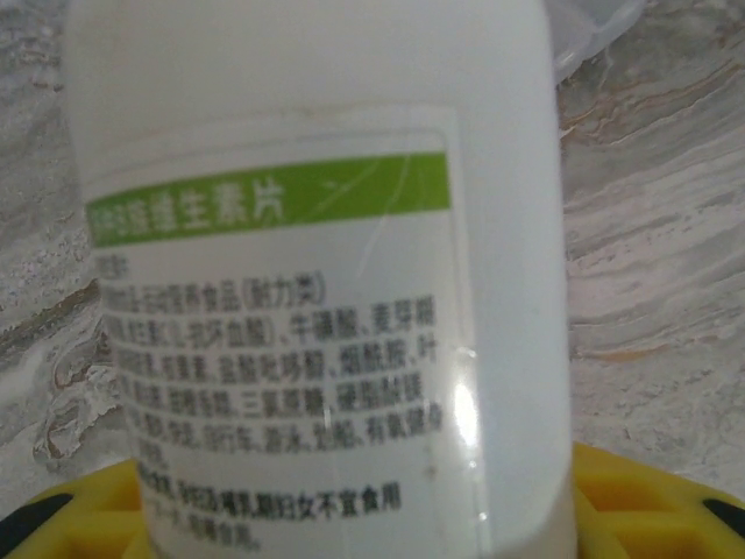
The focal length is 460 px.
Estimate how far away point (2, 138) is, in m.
0.237
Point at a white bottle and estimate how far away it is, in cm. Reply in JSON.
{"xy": [321, 192], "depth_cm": 4.2}
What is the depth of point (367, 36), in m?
0.043
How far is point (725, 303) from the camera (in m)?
0.149
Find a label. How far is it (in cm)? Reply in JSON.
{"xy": [285, 285], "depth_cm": 4.3}
